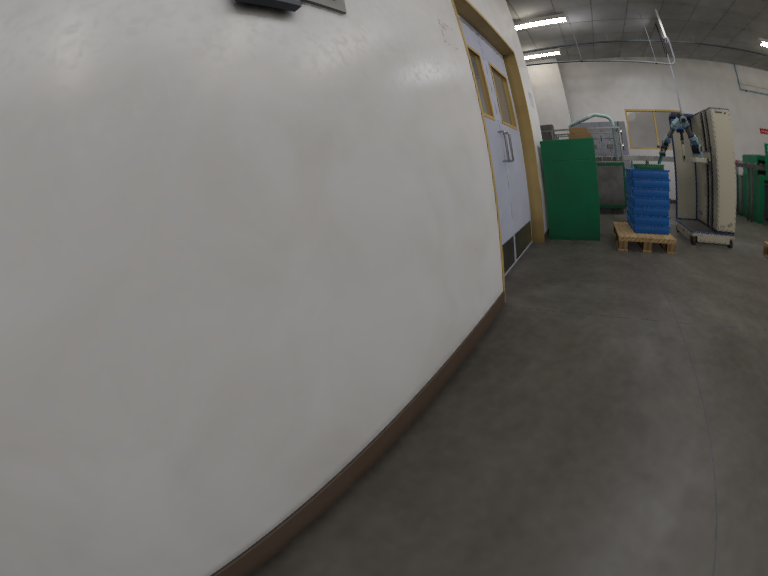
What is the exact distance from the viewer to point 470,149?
1.282 m

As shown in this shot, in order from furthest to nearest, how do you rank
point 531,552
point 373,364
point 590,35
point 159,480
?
point 590,35
point 373,364
point 531,552
point 159,480

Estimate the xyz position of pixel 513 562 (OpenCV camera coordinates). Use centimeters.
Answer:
(30.4, 64.5, 44.6)

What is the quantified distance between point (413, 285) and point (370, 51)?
30.40 inches

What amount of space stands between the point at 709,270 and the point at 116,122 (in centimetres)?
326.1

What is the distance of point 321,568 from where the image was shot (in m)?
0.514

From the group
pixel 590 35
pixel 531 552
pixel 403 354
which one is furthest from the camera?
pixel 590 35

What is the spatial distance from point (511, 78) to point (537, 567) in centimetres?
356.5

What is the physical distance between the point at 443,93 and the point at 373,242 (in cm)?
80.2

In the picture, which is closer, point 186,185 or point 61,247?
point 61,247

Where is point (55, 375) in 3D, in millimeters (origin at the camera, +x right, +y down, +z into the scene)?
(-508, 135, 246)

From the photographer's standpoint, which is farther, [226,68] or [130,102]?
[226,68]

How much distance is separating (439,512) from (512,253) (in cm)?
210.7

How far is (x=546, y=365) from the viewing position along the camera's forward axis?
112.7 cm

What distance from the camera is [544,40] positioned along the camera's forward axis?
142.82 inches

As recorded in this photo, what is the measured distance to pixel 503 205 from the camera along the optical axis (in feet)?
6.866

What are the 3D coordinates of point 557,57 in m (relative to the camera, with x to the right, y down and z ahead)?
(3.740, -4.969, 4.340)

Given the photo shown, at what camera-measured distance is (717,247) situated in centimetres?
171.2

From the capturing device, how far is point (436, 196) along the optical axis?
1.049 m

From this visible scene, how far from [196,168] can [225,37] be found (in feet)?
1.000

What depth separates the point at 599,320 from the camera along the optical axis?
51.89 inches

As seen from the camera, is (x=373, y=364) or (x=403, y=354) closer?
(x=373, y=364)

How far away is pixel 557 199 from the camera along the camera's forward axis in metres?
2.772
